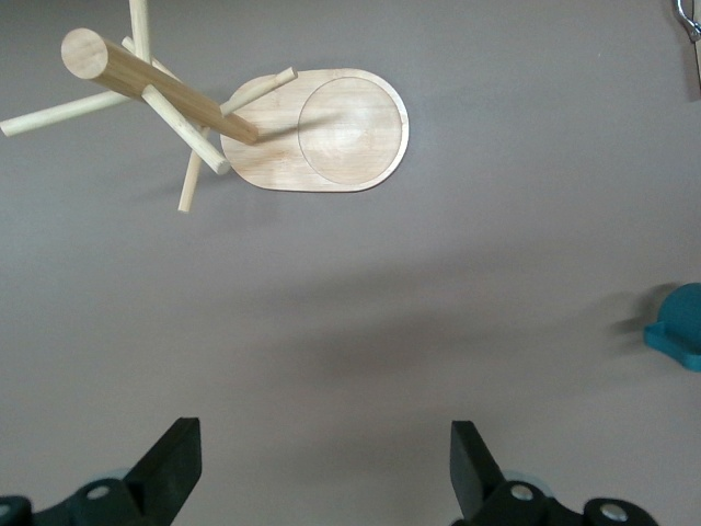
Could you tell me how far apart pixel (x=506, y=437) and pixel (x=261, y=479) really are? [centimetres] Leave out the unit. 33.2
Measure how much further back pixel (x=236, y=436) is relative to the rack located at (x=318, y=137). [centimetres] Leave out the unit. 7.6
